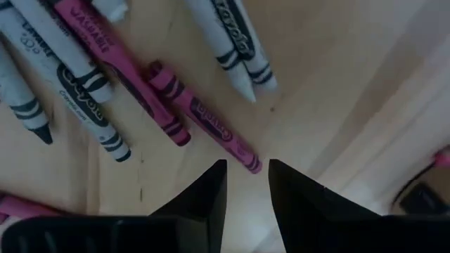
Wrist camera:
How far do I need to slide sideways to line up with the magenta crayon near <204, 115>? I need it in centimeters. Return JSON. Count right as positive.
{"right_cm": -2.1}
